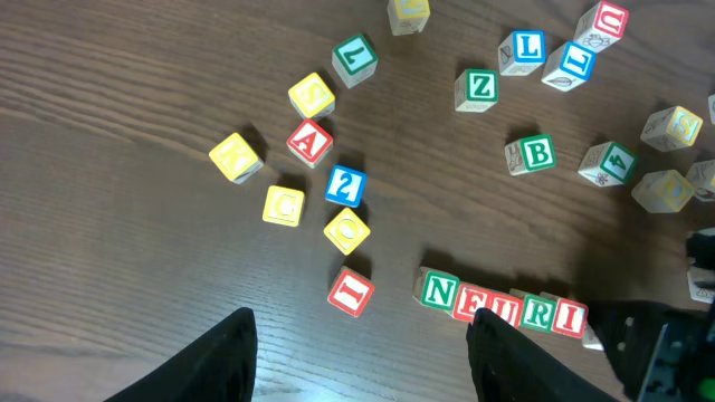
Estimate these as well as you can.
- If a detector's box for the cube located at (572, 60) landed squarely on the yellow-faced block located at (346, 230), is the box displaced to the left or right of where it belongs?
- left
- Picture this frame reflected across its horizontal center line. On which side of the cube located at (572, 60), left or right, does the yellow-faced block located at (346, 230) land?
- left
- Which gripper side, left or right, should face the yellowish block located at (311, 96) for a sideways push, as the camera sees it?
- left
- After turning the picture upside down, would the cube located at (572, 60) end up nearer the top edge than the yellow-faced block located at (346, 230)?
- no
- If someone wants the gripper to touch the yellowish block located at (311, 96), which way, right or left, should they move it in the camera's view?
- left
